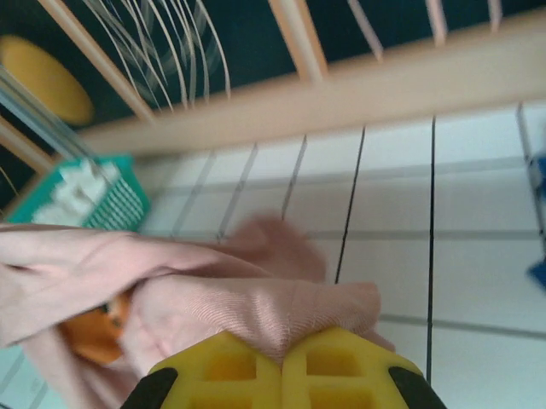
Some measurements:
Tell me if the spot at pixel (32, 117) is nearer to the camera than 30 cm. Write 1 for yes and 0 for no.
0

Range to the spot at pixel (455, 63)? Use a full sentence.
The depth of the spot at pixel (455, 63) is 41.6 cm.

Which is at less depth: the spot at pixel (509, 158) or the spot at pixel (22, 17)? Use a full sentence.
Between the spot at pixel (22, 17) and the spot at pixel (509, 158), the nearer to the camera turns out to be the spot at pixel (509, 158).

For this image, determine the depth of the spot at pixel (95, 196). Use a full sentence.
In camera coordinates, the spot at pixel (95, 196) has a depth of 63.5 cm.

